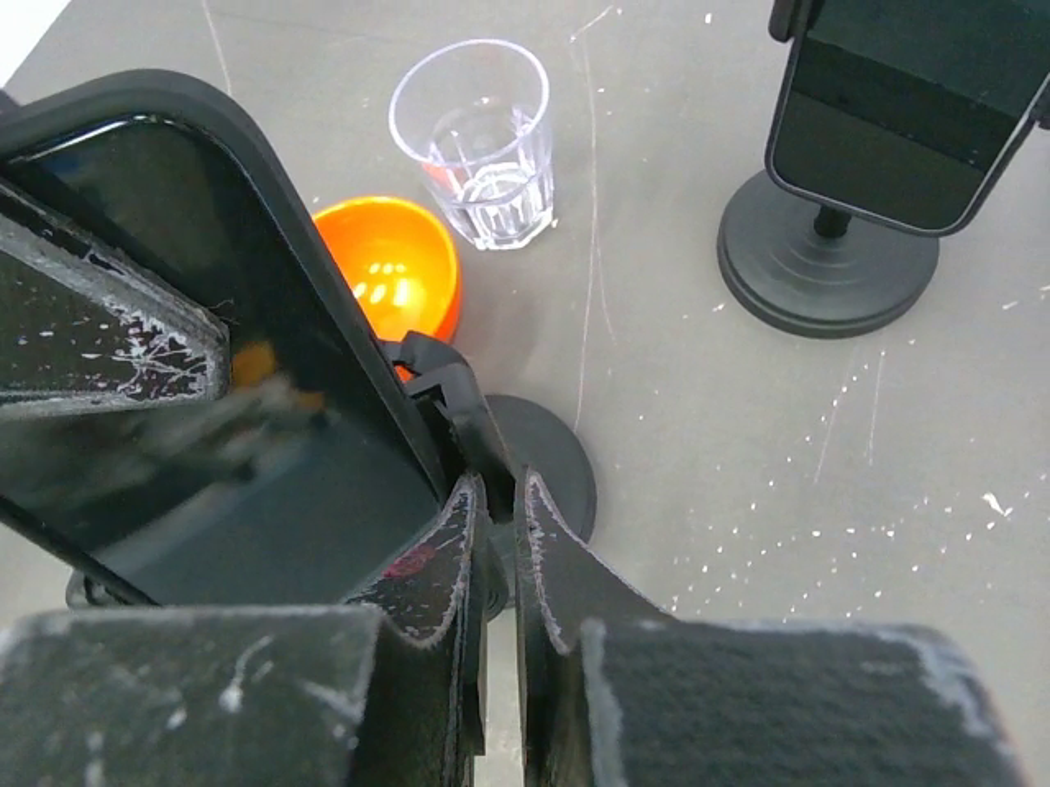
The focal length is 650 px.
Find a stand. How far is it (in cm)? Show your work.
Position in the image: (817, 274)
Edges: (720, 231), (912, 305)
Span in the image = sqrt((912 - 720)^2 + (305 - 231)^2) = 206 px
True span ≈ 10.5 cm
Depth = focal length * true span / span in the image = 650 * 10.5 / 206 = 33.1 cm
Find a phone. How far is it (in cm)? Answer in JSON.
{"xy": [909, 97], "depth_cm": 20.4}
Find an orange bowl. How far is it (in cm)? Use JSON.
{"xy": [391, 250], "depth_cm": 37.0}
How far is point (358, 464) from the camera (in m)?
0.136
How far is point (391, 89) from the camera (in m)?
0.466
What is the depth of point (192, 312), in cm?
9.6
